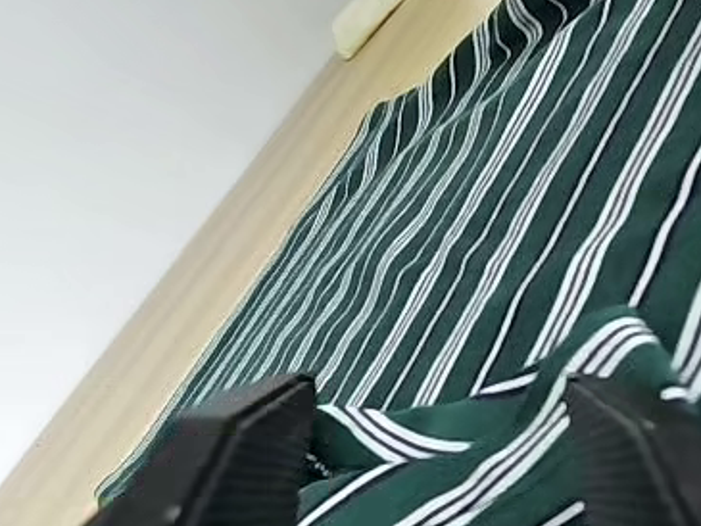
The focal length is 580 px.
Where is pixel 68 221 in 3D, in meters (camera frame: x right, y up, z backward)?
(-0.287, 0.040, -0.653)

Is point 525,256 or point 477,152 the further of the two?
point 477,152

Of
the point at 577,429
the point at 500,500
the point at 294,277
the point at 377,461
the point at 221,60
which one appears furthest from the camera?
the point at 221,60

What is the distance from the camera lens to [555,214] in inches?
7.41

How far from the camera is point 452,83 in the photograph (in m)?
0.376

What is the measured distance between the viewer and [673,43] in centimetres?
19.4

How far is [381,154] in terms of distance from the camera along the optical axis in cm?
41.5

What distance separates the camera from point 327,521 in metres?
0.148

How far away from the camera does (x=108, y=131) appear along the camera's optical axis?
682 millimetres

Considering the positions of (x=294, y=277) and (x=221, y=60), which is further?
(x=221, y=60)

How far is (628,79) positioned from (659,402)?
165mm

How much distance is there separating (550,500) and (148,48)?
2.349 feet

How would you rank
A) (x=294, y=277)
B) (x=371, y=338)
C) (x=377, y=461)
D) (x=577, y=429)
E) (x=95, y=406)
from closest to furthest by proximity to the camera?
1. (x=577, y=429)
2. (x=377, y=461)
3. (x=371, y=338)
4. (x=294, y=277)
5. (x=95, y=406)

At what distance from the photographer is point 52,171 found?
2.133ft

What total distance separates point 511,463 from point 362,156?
33.6 centimetres

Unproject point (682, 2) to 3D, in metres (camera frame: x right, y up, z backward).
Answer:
(0.120, 0.094, -0.207)

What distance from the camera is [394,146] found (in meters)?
0.405

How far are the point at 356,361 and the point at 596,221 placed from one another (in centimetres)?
11.2

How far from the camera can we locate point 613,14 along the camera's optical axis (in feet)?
0.838

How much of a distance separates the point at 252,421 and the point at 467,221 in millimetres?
177

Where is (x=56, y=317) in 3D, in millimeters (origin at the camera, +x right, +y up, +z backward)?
(-295, -58, -636)

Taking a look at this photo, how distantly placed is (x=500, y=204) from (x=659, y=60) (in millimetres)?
73

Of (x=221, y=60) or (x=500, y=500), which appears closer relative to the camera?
(x=500, y=500)
